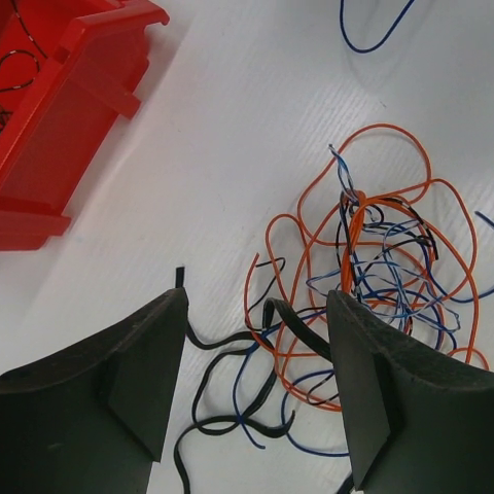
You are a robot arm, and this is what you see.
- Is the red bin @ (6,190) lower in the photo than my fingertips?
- no
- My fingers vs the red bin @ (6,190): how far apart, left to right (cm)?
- left 13.1 centimeters
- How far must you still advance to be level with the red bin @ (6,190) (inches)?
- 2.9 inches
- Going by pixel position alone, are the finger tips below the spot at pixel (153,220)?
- yes
